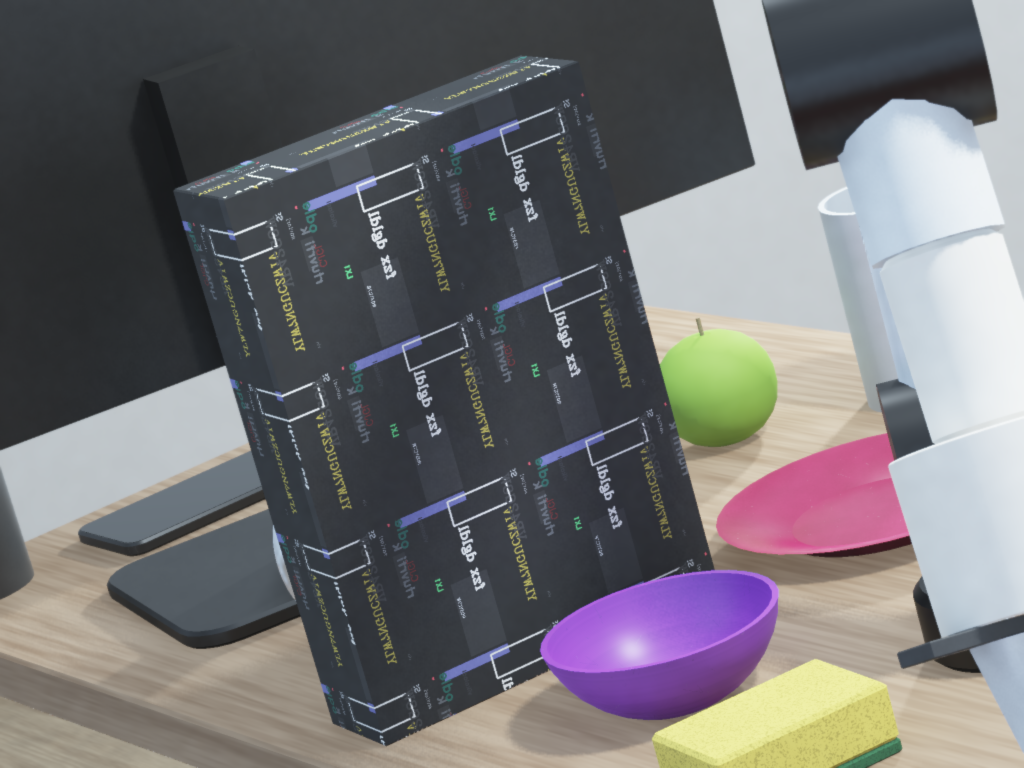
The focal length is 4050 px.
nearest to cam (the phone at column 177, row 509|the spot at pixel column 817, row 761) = spot at pixel column 817, row 761
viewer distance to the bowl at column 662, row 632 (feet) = 6.2
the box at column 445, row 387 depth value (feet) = 6.2
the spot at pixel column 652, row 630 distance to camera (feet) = 6.2
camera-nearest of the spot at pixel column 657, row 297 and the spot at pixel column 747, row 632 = spot at pixel column 747, row 632
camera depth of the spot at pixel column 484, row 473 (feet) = 6.2
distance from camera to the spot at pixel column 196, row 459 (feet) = 15.0
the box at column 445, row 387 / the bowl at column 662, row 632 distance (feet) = 0.5
